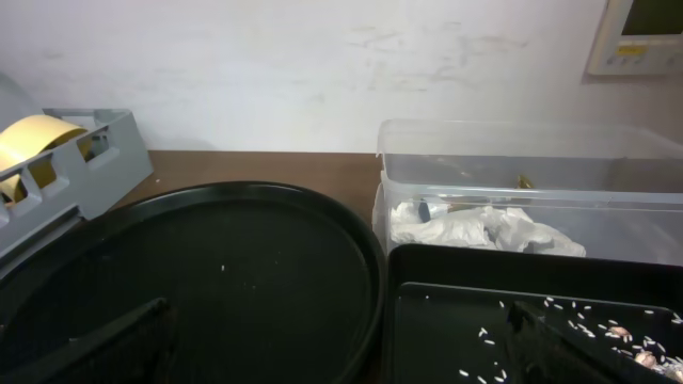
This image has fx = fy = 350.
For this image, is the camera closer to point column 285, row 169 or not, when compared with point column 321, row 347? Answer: No.
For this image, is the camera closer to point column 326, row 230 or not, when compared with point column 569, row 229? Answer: No.
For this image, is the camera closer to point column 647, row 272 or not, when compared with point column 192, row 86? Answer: Yes.
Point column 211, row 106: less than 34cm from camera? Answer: No.
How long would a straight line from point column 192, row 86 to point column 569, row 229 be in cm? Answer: 57.6cm.
